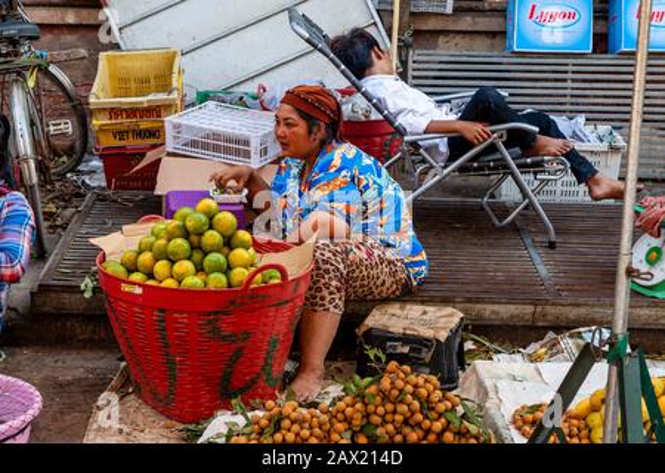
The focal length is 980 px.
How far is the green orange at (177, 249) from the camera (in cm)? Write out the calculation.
Endpoints: (166, 249), (191, 249)
True span: about 9.6 cm
Apparent span = 191 - 166 = 25 px
Depth = focal length * true span / apparent span = 980 * 9.6 / 25 = 376.3 cm
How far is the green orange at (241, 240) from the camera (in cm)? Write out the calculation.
Endpoints: (229, 240), (252, 240)
True span: about 9.0 cm
Apparent span = 252 - 229 = 23 px
Depth = focal length * true span / apparent span = 980 * 9.0 / 23 = 383.5 cm
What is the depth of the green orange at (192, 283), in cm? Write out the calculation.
Endpoints: (179, 283), (204, 283)
True span: about 9.5 cm
Apparent span = 204 - 179 = 25 px
Depth = focal length * true span / apparent span = 980 * 9.5 / 25 = 372.4 cm
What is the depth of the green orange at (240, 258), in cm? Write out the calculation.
Endpoints: (228, 259), (253, 259)
True span: about 10.1 cm
Apparent span = 253 - 228 = 25 px
Depth = focal length * true span / apparent span = 980 * 10.1 / 25 = 395.9 cm
